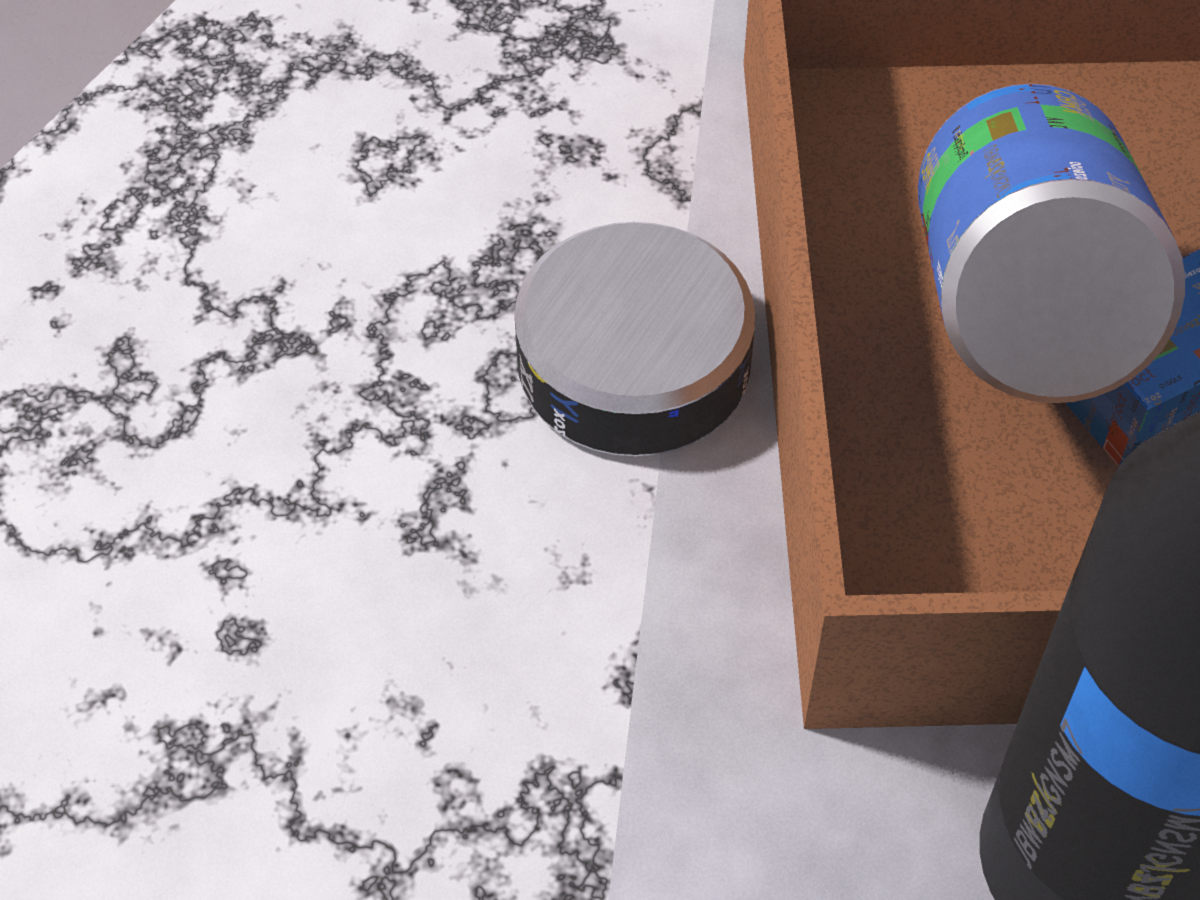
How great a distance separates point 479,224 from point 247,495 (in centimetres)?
14.6

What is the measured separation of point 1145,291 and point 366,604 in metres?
0.274

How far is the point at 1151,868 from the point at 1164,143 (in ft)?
1.149

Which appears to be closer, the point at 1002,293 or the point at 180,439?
the point at 1002,293

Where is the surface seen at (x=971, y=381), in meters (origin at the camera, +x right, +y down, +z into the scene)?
(0.134, -0.025, 0.730)

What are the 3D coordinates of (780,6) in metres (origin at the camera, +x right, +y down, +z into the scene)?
(0.066, -0.162, 0.735)

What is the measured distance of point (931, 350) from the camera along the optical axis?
0.737m

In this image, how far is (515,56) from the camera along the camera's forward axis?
0.826 meters

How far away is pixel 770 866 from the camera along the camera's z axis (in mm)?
629

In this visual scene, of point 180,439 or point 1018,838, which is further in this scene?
point 180,439

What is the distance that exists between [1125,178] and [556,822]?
268 millimetres

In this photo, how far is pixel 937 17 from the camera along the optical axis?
795 millimetres

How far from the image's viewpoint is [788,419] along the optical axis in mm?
681

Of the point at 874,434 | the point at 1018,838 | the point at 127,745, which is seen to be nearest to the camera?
the point at 1018,838

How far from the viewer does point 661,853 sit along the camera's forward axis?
63.2cm

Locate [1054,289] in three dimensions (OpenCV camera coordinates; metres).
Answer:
(0.139, -0.049, 0.616)

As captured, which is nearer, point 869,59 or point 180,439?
point 180,439

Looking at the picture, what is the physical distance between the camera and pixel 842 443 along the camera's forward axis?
2.344 ft

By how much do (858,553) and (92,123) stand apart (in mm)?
355

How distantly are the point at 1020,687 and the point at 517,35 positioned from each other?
357 millimetres

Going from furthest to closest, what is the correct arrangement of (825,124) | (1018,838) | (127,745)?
(825,124) → (127,745) → (1018,838)

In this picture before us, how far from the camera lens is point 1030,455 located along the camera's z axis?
2.334ft

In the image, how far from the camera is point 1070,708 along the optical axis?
518mm
